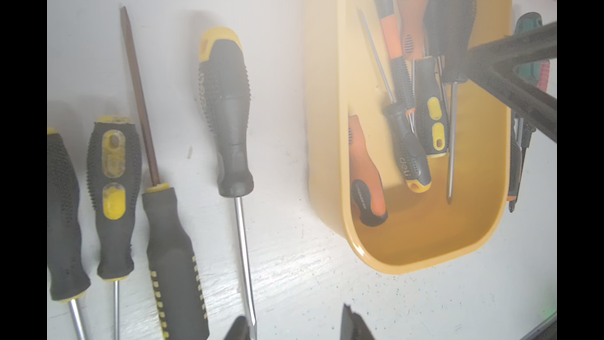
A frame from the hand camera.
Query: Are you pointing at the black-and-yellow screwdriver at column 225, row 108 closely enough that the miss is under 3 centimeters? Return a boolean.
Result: false
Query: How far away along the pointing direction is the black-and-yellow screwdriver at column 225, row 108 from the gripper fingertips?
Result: 10.3 centimeters
